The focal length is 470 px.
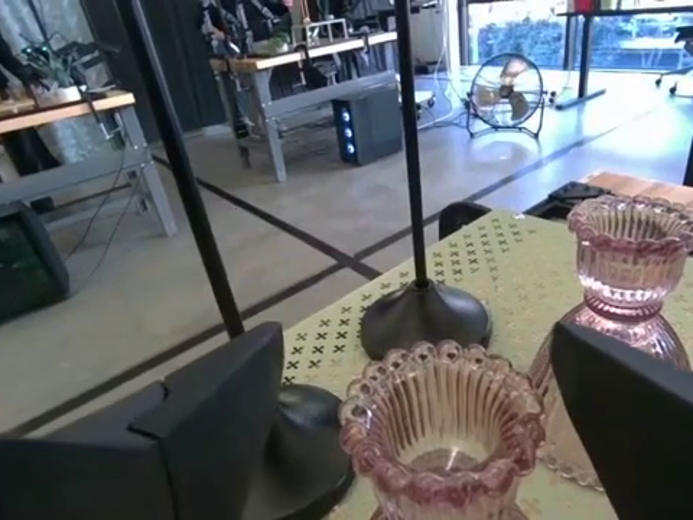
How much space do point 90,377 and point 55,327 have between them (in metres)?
0.54

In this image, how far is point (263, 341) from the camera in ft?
0.31

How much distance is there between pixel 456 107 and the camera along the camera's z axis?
448.6cm

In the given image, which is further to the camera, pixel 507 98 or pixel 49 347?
pixel 507 98

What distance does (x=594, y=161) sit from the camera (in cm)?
300.9

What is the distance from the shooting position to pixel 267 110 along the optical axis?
11.111 feet

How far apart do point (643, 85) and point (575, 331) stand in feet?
18.26

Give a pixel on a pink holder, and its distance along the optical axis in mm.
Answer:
(441, 425), 98 mm

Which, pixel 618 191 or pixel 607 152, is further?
pixel 607 152

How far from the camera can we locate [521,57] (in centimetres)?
371.4

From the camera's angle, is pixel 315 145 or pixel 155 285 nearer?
pixel 155 285

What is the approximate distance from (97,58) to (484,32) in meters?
3.58

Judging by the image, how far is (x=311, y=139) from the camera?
4302 mm

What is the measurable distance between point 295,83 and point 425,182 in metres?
1.37

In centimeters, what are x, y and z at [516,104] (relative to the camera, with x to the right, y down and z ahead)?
(138.8, -126.8, 373.7)

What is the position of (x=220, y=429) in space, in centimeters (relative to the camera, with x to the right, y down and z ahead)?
(-2.0, 2.7, 7.6)

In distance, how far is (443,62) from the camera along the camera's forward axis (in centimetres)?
499.8

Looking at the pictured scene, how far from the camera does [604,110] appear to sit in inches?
156.53
